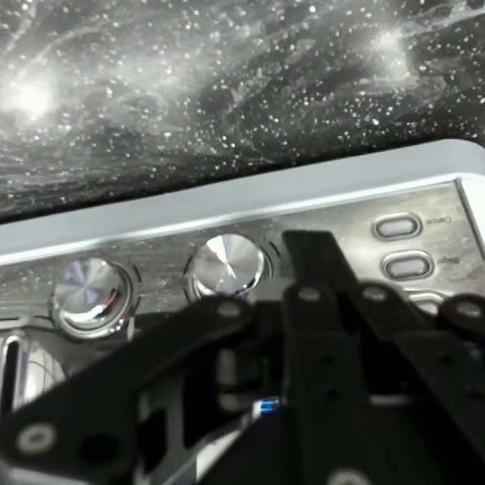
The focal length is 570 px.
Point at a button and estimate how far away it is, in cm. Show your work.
Location: (411, 264)
Opposite edges: (383, 269), (431, 263)
Apparent size = sqrt((431 - 383)^2 + (269 - 263)^2) = 48 px
Actual size: about 1.7 cm
Depth = focal length * actual size / apparent size = 570 * 1.7 / 48 = 20.2 cm
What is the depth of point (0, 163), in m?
0.245
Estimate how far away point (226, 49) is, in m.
0.202
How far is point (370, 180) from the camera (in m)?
0.224
